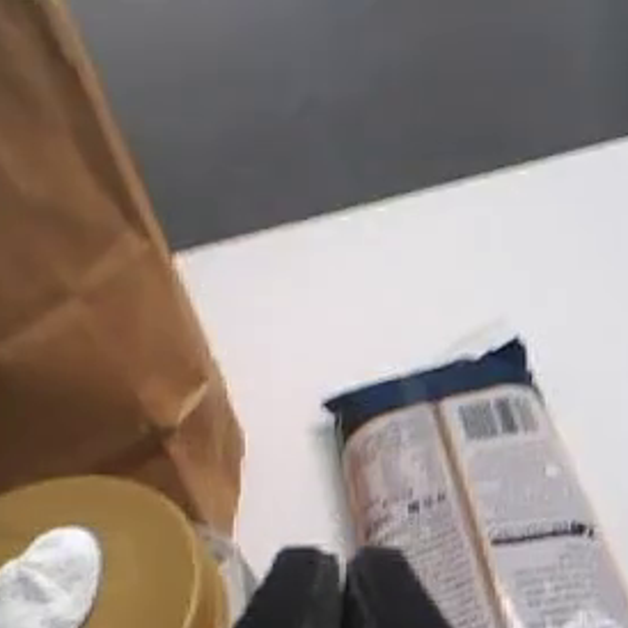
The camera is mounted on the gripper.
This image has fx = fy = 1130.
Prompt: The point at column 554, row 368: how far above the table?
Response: Its height is 0 mm.

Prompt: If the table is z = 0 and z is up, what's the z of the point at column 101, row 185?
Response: Its height is 160 mm.

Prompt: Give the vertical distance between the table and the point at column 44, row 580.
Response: Its height is 170 mm.

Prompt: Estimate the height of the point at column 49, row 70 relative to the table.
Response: It's 205 mm up.

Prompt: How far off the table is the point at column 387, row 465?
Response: Its height is 23 mm.

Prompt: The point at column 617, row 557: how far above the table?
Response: It's 0 mm up.

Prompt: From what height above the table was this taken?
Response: It's 351 mm up.

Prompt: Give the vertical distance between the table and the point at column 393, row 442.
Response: It's 24 mm up.

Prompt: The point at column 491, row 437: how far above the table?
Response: It's 23 mm up.

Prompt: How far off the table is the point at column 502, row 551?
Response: Its height is 25 mm.

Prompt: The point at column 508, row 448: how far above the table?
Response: Its height is 22 mm.

